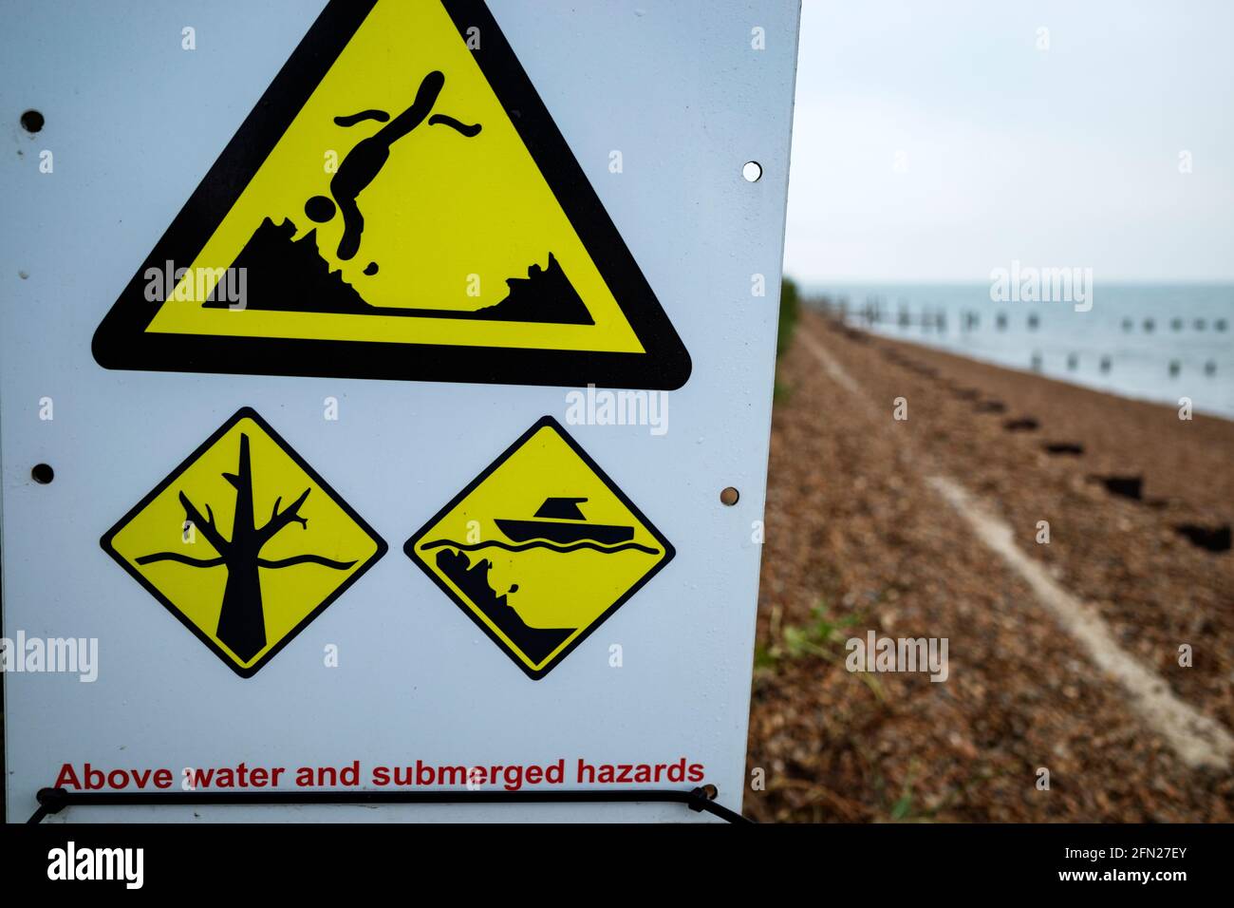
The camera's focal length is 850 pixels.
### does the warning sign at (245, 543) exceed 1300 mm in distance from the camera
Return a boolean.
false

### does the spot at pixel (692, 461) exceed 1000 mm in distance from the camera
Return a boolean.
false

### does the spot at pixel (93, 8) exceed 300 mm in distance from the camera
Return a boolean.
true

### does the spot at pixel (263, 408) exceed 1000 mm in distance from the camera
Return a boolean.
false

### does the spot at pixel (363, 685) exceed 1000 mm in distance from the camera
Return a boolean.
false

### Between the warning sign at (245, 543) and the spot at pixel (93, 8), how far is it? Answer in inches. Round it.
16

